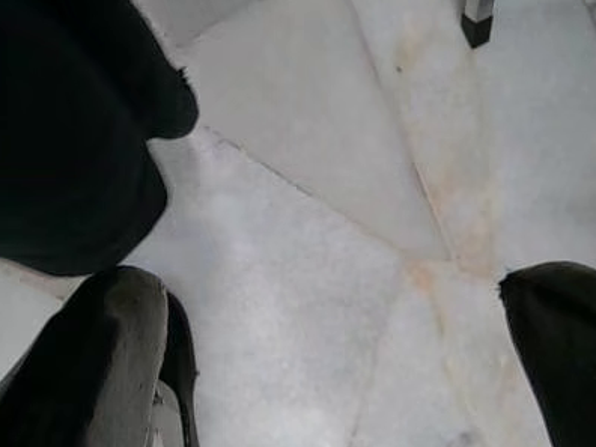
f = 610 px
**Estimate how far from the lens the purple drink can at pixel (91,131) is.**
can't see any purple drink can

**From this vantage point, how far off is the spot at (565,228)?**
0.659m

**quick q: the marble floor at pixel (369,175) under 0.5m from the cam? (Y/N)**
N

